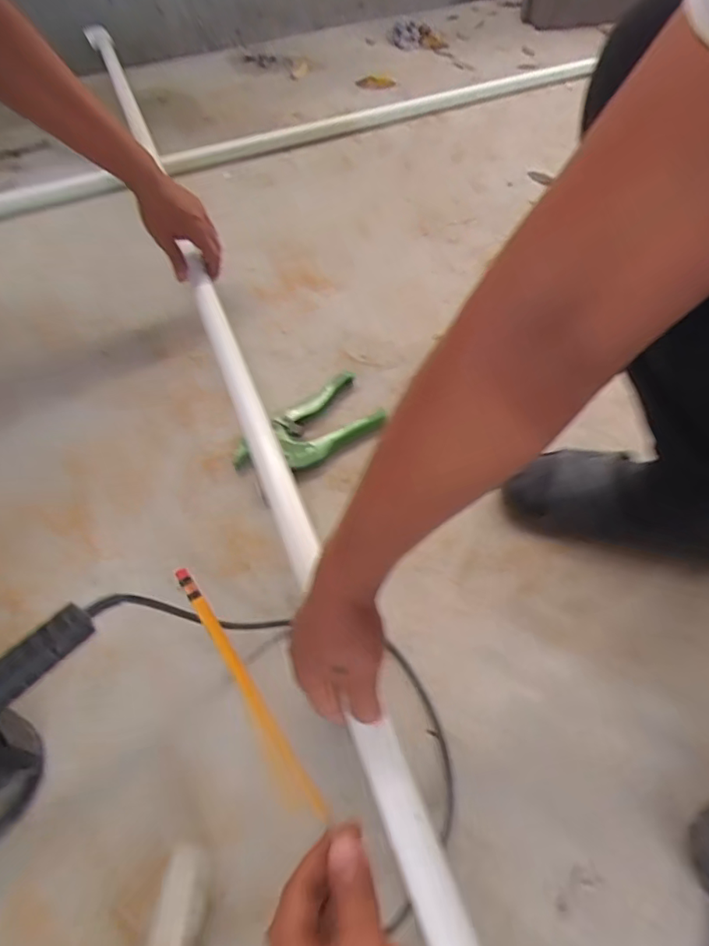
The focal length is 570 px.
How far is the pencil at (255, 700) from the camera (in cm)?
32.6
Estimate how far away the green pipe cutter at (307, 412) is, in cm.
70.8
